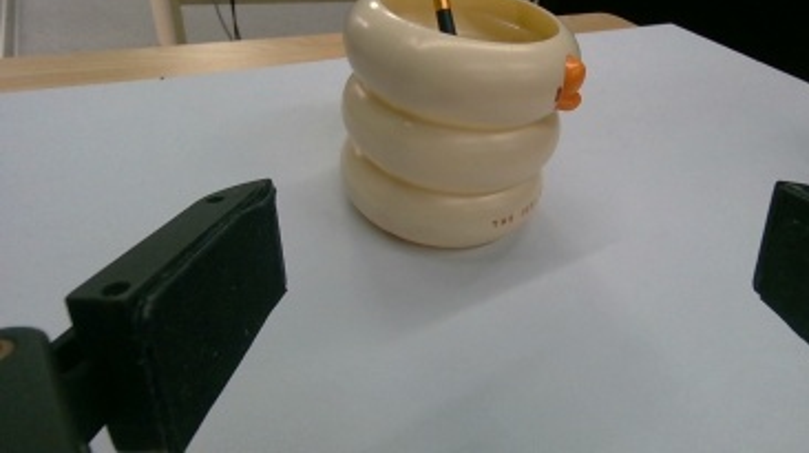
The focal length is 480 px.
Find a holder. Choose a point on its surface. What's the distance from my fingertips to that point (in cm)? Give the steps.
Where the fingertips would meet: pixel (511, 196), depth ~ 11.2 cm
Holder: pixel (454, 122), depth ~ 18.4 cm
Forward = object depth - fingertip depth = 18.4 - 11.2 = 7.2 cm
Right of the fingertips ~ -1.5 cm
Down from the fingertips ~ -2.7 cm
Distance = sqrt(forward**2 + right**2 + down**2) = sqrt(7.2**2 + (-1.5)**2 + (-2.7)**2) = 7.8 cm
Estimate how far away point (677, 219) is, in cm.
28.4
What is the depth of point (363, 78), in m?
0.189
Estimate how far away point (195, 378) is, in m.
0.065
